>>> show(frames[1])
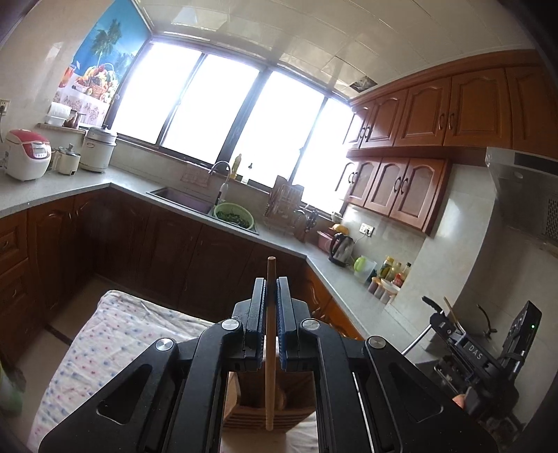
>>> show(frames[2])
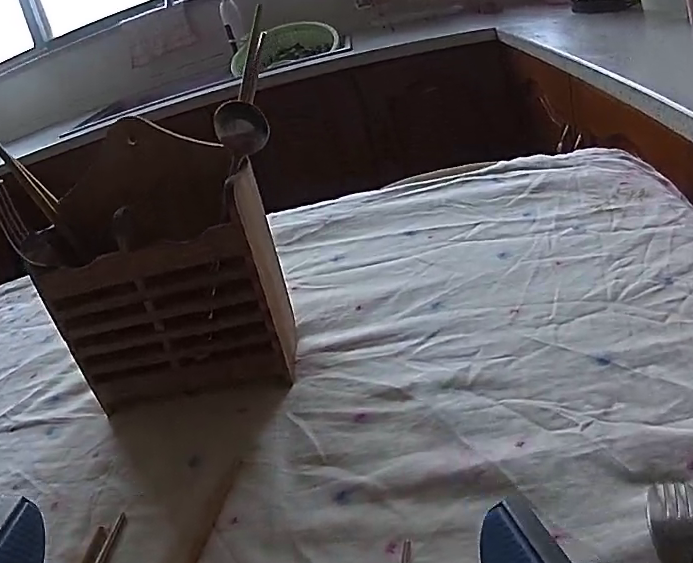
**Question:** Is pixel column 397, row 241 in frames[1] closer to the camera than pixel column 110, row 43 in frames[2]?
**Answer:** Yep.

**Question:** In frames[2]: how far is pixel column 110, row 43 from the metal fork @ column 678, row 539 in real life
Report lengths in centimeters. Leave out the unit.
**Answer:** 211

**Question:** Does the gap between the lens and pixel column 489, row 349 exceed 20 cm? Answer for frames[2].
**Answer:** Yep.

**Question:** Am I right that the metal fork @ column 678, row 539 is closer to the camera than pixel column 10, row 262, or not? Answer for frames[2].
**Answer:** Yep.

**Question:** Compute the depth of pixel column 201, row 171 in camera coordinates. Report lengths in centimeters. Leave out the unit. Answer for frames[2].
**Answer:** 40

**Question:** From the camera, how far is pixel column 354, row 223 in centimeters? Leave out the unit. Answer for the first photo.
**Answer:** 197

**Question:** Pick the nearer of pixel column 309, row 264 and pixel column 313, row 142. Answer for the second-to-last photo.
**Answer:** pixel column 309, row 264

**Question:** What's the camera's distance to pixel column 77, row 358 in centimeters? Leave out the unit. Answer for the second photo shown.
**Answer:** 39

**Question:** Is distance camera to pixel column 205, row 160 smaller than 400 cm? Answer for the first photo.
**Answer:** Yep.

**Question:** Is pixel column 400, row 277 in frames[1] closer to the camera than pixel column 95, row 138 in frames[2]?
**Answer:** Yep.

